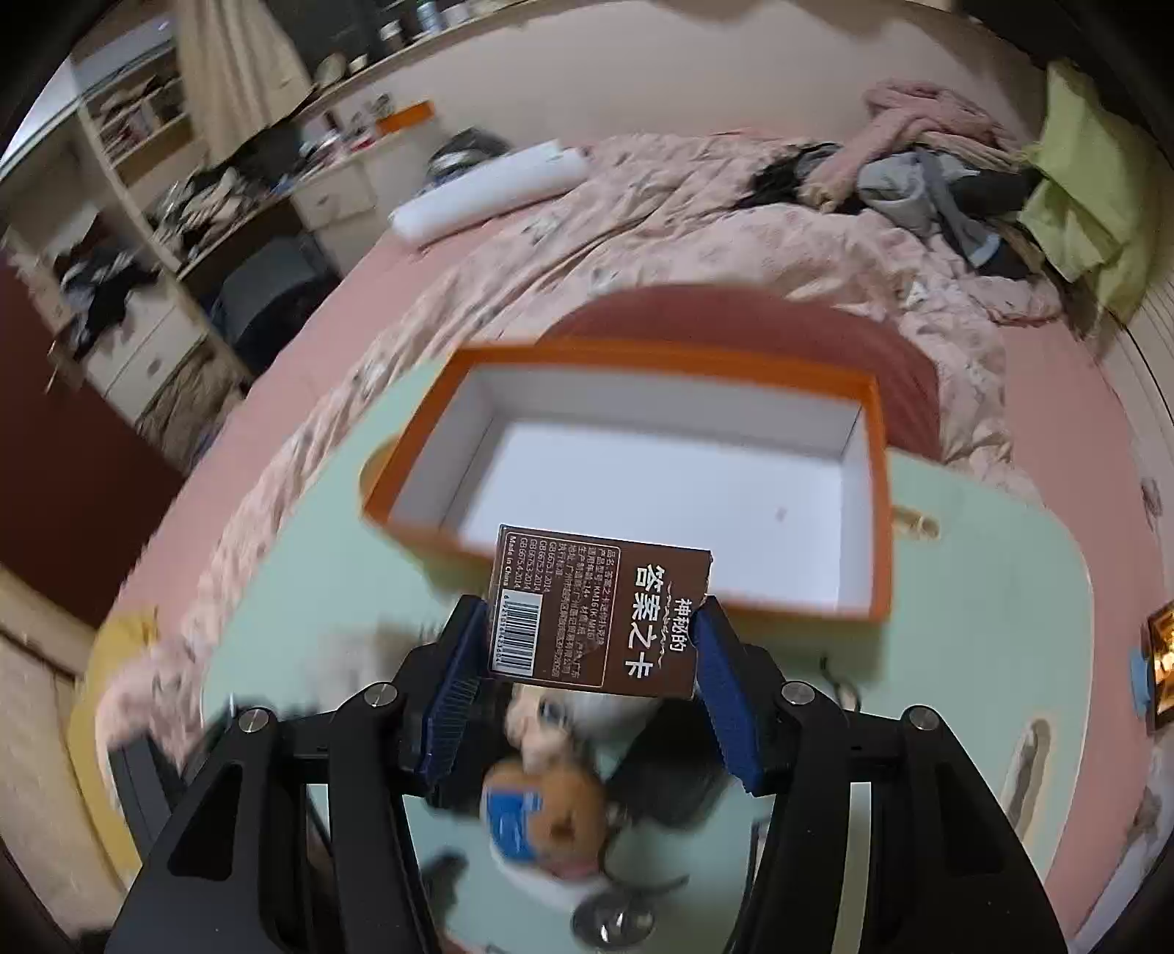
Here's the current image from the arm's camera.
(1) Looking at the brown card box located at (x=599, y=613), how wide is it in mm? A rough figure will do. Leave out the unit.
Solution: 50
(2) For the orange box located at (x=661, y=478) and the brown card box located at (x=599, y=613), whose distance to the camera is larger?
Solution: orange box
